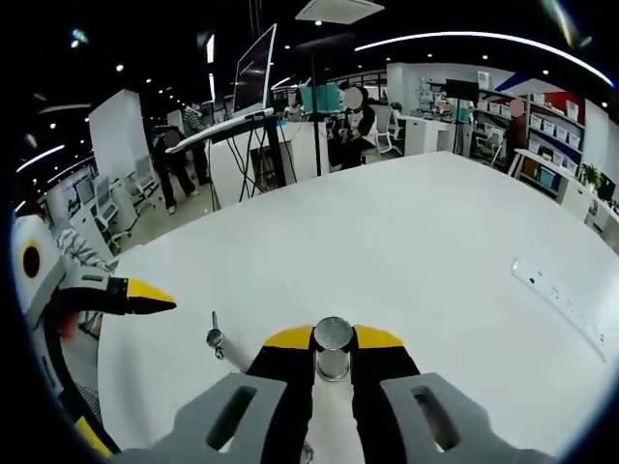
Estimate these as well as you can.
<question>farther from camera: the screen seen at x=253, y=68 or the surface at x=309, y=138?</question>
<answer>The surface at x=309, y=138 is more distant.</answer>
